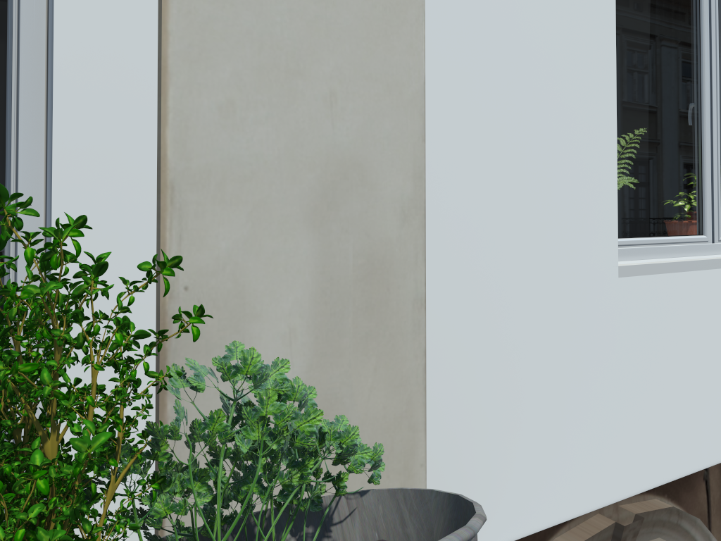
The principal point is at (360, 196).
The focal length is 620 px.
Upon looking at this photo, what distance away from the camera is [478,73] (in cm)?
175

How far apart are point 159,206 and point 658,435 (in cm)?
189

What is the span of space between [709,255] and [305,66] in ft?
6.59

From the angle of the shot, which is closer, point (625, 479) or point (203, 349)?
point (203, 349)

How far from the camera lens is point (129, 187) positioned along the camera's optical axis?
1.26 metres

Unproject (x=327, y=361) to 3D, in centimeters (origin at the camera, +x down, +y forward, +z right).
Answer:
(37, 139, -7)

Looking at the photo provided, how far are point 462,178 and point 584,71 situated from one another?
0.62 metres

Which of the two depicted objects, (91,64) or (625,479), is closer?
(91,64)

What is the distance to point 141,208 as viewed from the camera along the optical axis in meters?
1.27

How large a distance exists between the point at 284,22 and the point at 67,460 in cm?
112

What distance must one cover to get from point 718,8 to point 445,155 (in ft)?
5.73

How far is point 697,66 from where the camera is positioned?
2550 mm

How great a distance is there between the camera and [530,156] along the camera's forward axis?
1.85 m

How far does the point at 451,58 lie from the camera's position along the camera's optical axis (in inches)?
67.2

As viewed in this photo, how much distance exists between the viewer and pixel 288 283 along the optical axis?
4.40 feet

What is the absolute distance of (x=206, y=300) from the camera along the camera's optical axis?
4.10 ft

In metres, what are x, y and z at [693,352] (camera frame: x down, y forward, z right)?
(0.57, 2.27, 1.22)

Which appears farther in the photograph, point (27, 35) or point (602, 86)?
point (602, 86)

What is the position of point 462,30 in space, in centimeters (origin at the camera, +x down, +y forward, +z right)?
(-46, 173, 29)

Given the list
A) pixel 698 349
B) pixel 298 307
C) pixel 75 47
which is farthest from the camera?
pixel 698 349

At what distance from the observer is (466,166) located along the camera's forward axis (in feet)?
5.66

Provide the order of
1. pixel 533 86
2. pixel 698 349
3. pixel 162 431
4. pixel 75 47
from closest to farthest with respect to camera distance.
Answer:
pixel 162 431 → pixel 75 47 → pixel 533 86 → pixel 698 349

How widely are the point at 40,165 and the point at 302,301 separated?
62 cm
